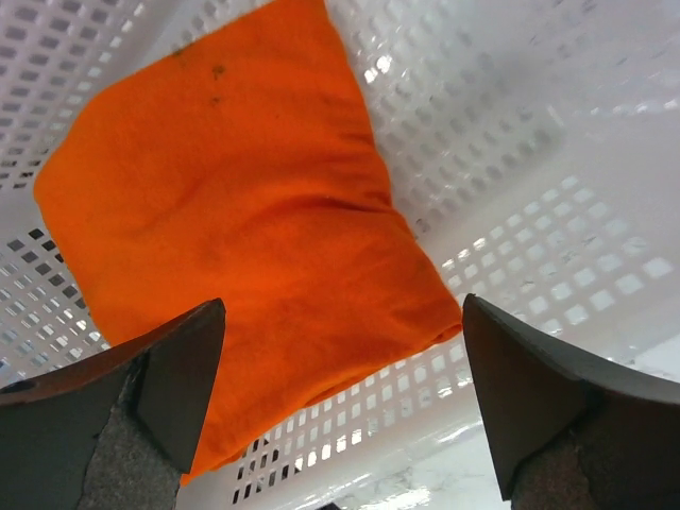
Question: Which way does the orange cloth at x=223, y=174 travel if it's shoved outward, away from the photo's middle, right or left?
Answer: Left

Question: Reading the photo right to left like a line of Arabic text, do you come to the white perforated plastic basket at x=525, y=114 after or before the photo's centre?
Answer: Before

